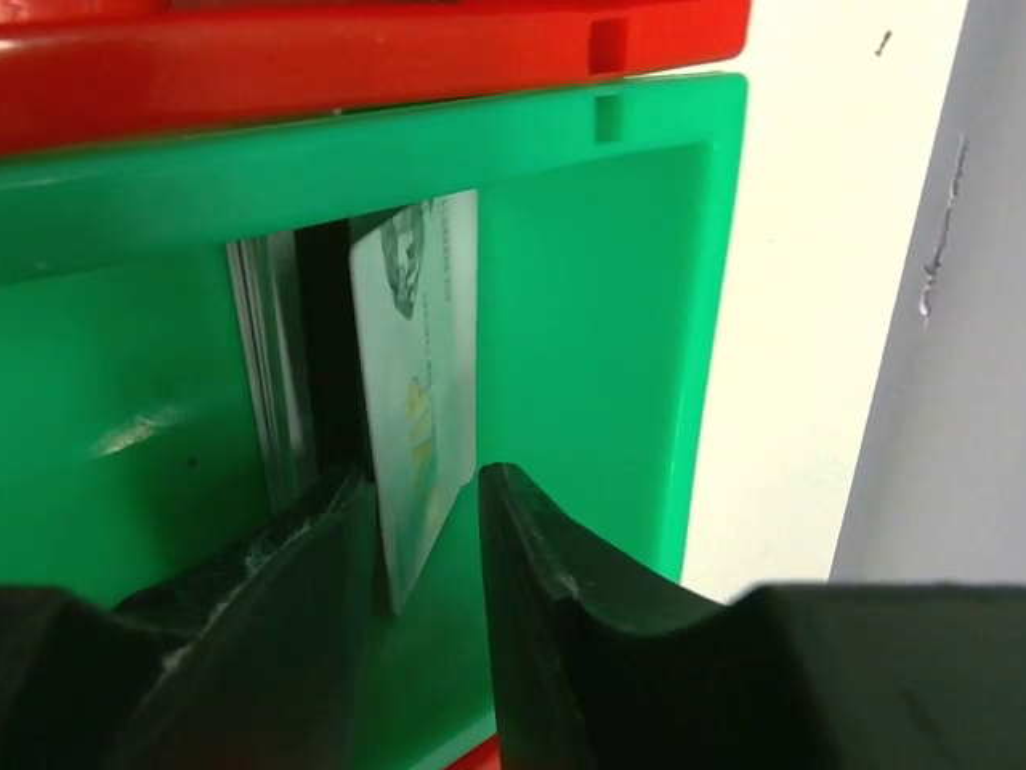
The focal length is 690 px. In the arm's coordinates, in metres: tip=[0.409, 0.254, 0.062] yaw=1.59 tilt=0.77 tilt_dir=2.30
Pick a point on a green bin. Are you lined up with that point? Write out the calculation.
Green bin: pixel (12, 417)
Spot straight below the gripper: (412, 456)
Error right in the picture ≈ -0.072 m
Error up in the picture ≈ 0.014 m
Picture right, in the arm's axes = (cos(yaw), sin(yaw)) = (cos(1.59), sin(1.59)) = (-0.019, 1.000)
Picture up, in the arm's axes = (-sin(yaw), cos(yaw)) = (-1.000, -0.019)
Move = error right * picture right + error up * picture up = -0.072 * (-0.019, 1.000) + 0.014 * (-1.000, -0.019) = (-0.013, -0.072) m
Target = tip + move = (0.409, 0.254) + (-0.013, -0.072) = (0.396, 0.182) m
Length of the move = sqrt((-0.013)^2 + (-0.072)^2) = 0.073 m
Lined up (within 0.02 m)? 0.073 >= 0.02, so no
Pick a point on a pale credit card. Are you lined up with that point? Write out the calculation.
Pale credit card: pixel (412, 260)
Spot straight below the gripper: (412, 456)
Error right in the picture ≈ 0.003 m
Error up in the picture ≈ 0.043 m
Picture right, in the arm's axes = (cos(yaw), sin(yaw)) = (cos(1.59), sin(1.59)) = (-0.019, 1.000)
Picture up, in the arm's axes = (-sin(yaw), cos(yaw)) = (-1.000, -0.019)
Move = error right * picture right + error up * picture up = 0.003 * (-0.019, 1.000) + 0.043 * (-1.000, -0.019) = (-0.043, 0.002) m
Target = tip + move = (0.409, 0.254) + (-0.043, 0.002) = (0.366, 0.256) m
Length of the move = sqrt((-0.043)^2 + 0.002^2) = 0.043 m
Lined up (within 0.02 m)? 0.043 >= 0.02, so no
